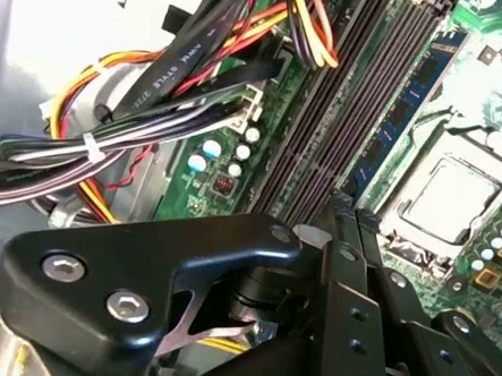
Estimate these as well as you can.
Question: After spinning the image a half circle, would the processor socket lie right or left of centre?
Answer: left

Question: Between the processor socket and the image centre, which has the larger pixel x-coordinate, the object or the centre?
Answer: the object

